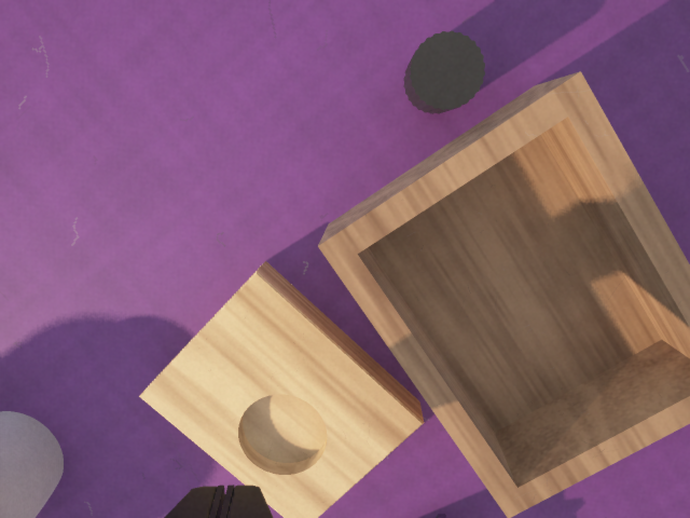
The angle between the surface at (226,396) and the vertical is 90°.
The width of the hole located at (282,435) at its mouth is 29 millimeters.
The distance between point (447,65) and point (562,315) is 85 millimeters.
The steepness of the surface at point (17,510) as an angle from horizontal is 89°.
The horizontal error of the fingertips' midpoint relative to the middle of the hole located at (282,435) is 10 millimeters.
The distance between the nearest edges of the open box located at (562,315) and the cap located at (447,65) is 8 millimeters.
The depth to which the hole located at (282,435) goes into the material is 7 millimeters.
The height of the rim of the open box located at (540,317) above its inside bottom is 28 millimeters.
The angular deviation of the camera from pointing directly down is 13°.
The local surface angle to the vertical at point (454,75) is 90°.
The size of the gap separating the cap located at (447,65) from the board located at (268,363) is 67 millimeters.
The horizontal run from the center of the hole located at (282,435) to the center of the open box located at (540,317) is 87 millimeters.
